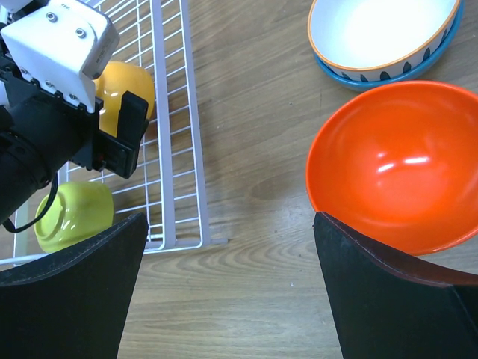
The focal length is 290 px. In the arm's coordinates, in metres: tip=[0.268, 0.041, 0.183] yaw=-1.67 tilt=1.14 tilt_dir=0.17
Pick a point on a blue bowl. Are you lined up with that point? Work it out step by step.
Blue bowl: pixel (354, 85)
Where the gripper would land, going straight down: (321, 228)
Offset right in the image ~ 0.050 m
Offset up in the image ~ 0.120 m
Image right, in the arm's axes = (cos(yaw), sin(yaw)) = (cos(-1.67), sin(-1.67)) = (-0.099, -0.995)
Image up, in the arm's axes = (-sin(yaw), cos(yaw)) = (0.995, -0.099)
Move = offset right * image right + offset up * image up = 0.050 * (-0.099, -0.995) + 0.120 * (0.995, -0.099) = (0.114, -0.062) m
New position = tip + move = (0.268, 0.041) + (0.114, -0.062) = (0.382, -0.021) m
Length of the move = sqrt(0.114**2 + (-0.062)**2) = 0.130 m
Lined up (within 0.02 m)? 0.130 >= 0.02, so no
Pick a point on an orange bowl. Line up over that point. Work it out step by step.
Orange bowl: pixel (392, 166)
Where the gripper would land, going straight down: (321, 228)
Offset right in the image ~ 0.072 m
Offset up in the image ~ 0.044 m
Image right, in the arm's axes = (cos(yaw), sin(yaw)) = (cos(-1.67), sin(-1.67)) = (-0.099, -0.995)
Image up, in the arm's axes = (-sin(yaw), cos(yaw)) = (0.995, -0.099)
Move = offset right * image right + offset up * image up = 0.072 * (-0.099, -0.995) + 0.044 * (0.995, -0.099) = (0.037, -0.076) m
New position = tip + move = (0.268, 0.041) + (0.037, -0.076) = (0.305, -0.035) m
Length of the move = sqrt(0.037**2 + (-0.076)**2) = 0.085 m
Already lined up (within 0.02 m)? 0.085 >= 0.02, so no
